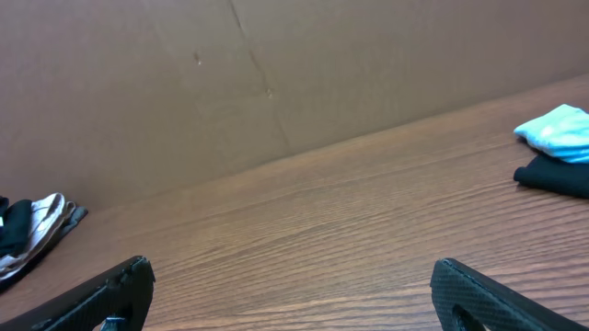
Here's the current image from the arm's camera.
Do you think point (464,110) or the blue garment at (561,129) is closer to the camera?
the blue garment at (561,129)
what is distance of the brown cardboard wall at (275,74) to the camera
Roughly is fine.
approx. 0.57m
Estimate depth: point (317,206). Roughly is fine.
approx. 0.45m
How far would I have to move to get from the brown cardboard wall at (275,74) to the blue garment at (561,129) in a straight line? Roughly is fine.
approx. 0.44m
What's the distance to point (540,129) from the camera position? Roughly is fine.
approx. 0.38m
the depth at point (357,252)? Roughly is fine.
approx. 0.34m
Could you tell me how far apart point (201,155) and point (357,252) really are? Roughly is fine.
approx. 0.44m
